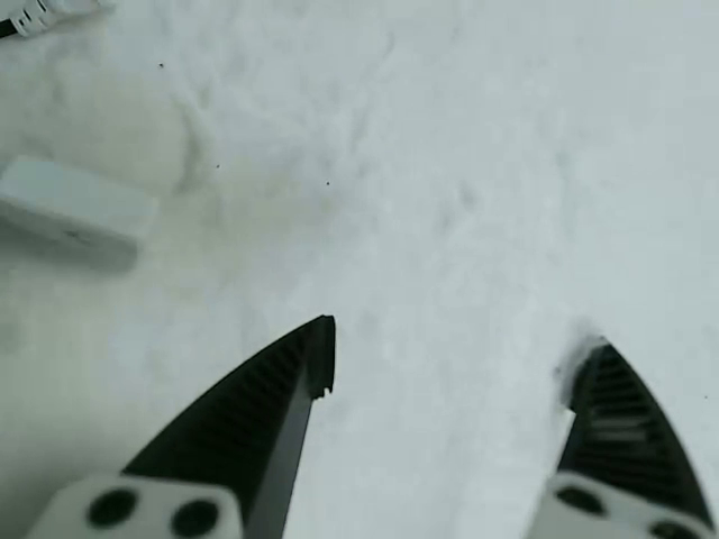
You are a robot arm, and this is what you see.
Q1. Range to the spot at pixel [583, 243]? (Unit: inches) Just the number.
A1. 9.0

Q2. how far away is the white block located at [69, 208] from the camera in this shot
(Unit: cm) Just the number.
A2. 20.3

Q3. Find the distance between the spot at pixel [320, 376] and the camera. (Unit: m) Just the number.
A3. 0.125

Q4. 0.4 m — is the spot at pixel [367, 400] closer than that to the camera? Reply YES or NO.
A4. YES

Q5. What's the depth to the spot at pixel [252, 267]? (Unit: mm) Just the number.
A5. 211

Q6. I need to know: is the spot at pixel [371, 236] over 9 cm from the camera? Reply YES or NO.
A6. YES

